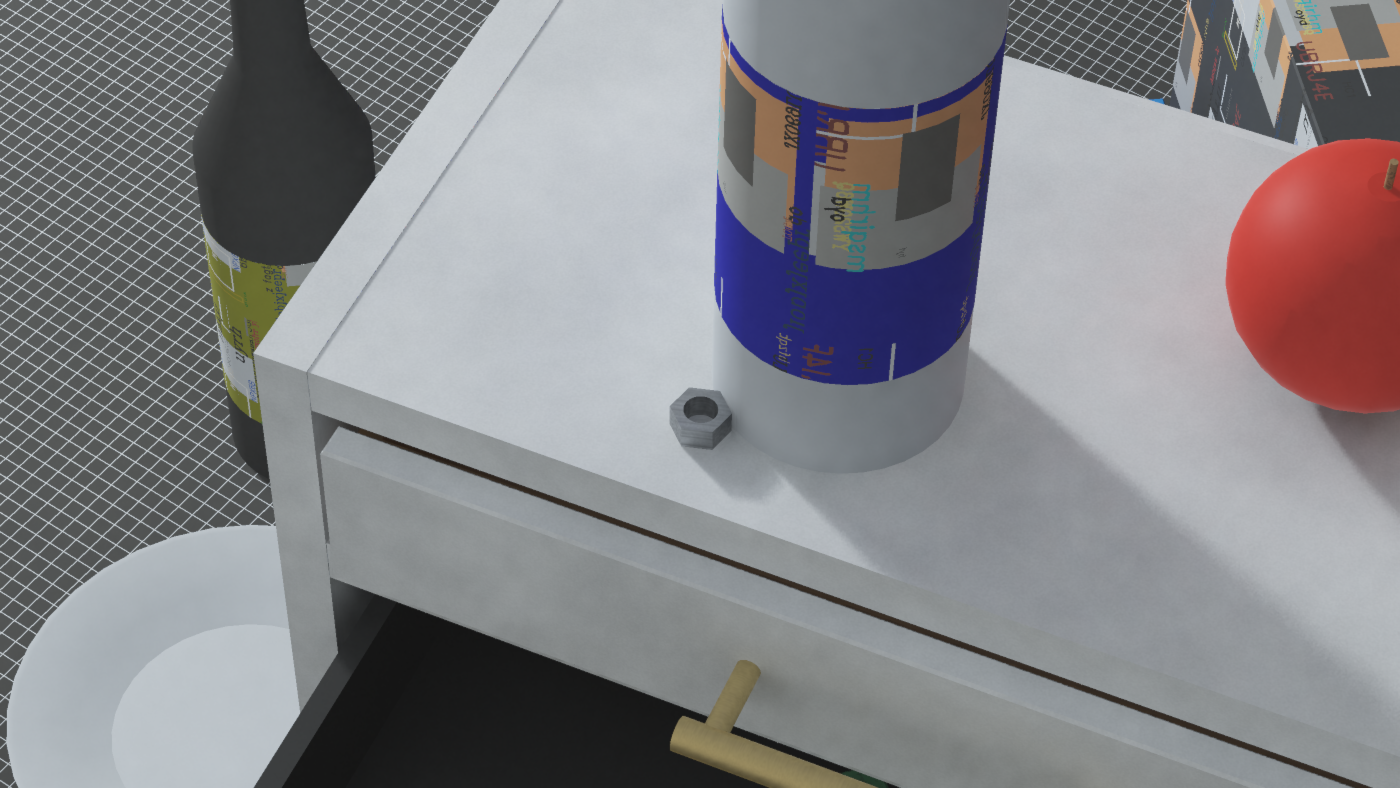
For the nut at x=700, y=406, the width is 0.7 inches.
